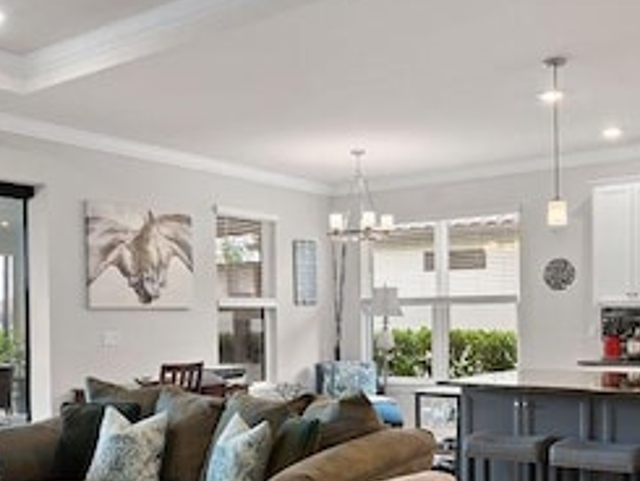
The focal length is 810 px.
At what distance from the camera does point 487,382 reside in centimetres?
495

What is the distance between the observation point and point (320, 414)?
3.49 m

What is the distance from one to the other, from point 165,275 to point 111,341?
0.80m

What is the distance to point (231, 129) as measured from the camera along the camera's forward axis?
648 centimetres

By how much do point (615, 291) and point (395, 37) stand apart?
3.75 meters

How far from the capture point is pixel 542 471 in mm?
4850

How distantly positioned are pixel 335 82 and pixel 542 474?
275cm

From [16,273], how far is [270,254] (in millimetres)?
2780

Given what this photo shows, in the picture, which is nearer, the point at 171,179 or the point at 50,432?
the point at 50,432

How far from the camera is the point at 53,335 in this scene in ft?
20.1

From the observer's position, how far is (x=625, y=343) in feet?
23.5

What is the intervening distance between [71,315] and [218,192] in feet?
6.71

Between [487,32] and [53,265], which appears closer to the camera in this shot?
[487,32]

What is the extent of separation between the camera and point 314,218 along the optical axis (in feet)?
29.7

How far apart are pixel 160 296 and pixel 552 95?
3.61 m

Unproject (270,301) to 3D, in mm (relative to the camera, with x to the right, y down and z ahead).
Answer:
(-516, 654, 8355)

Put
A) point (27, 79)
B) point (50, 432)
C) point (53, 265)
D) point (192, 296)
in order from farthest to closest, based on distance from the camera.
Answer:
point (192, 296)
point (53, 265)
point (27, 79)
point (50, 432)

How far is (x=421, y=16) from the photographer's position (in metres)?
4.16

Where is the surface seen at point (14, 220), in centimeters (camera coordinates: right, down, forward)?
(-241, -14, 642)

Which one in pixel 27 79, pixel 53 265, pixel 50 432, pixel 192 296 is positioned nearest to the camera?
pixel 50 432

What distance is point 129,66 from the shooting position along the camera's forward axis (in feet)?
15.7

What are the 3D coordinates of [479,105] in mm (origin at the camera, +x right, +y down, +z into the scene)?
(1125, -928, 5935)
